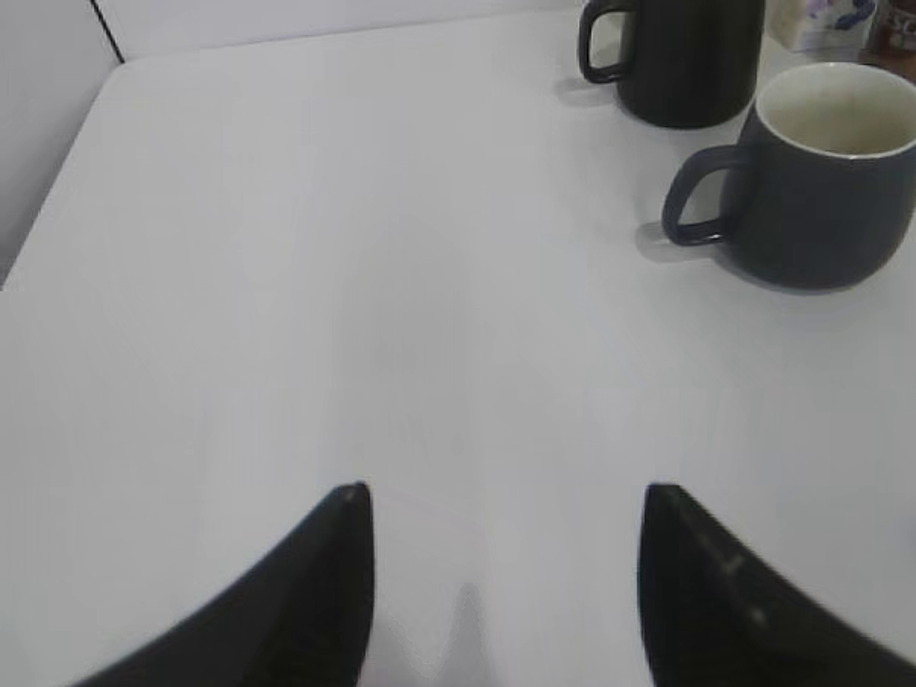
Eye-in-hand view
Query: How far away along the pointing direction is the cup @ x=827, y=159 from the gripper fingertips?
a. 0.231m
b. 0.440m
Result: a.
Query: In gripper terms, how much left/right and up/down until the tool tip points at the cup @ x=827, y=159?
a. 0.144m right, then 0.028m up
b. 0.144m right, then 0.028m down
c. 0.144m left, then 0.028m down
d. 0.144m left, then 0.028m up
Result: a.
